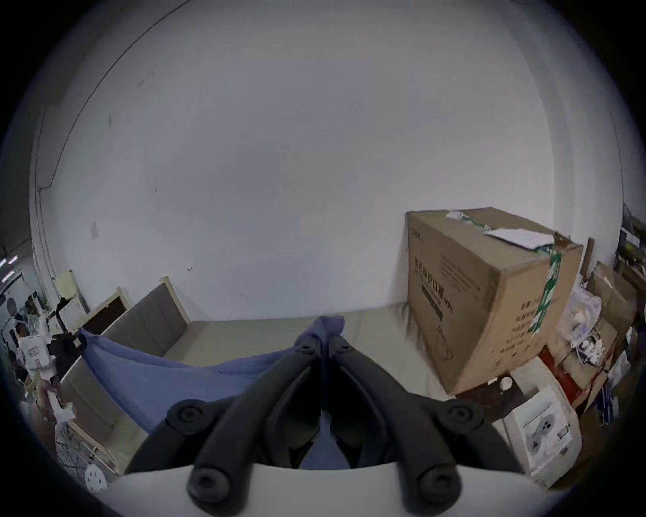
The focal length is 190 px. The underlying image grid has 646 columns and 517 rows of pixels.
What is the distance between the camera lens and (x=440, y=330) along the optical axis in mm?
562

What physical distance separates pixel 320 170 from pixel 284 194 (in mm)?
198

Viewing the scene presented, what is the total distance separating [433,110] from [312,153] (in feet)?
2.153

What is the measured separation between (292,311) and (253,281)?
0.938 feet

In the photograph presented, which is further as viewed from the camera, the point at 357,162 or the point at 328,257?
the point at 328,257

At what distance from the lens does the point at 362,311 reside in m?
1.035

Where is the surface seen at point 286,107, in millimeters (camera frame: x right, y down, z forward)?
(-160, -674, 667)

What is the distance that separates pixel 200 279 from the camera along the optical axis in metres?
0.996

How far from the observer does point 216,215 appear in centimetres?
85.9

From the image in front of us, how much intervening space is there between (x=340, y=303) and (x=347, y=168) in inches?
27.82

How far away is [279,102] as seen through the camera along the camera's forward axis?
0.655 m

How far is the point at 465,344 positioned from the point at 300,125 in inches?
40.11

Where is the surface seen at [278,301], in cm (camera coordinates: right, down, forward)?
(-25.2, 24.0, 104.8)

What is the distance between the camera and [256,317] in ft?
3.595

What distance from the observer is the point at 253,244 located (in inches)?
36.33

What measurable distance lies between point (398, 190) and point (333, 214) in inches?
13.11

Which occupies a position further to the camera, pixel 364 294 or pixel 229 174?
pixel 364 294

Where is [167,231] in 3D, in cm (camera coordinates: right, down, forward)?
(-91.5, -16.2, 87.6)

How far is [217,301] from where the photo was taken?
3.460ft

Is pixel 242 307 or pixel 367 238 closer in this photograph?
pixel 367 238

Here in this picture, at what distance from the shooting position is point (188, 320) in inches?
44.24
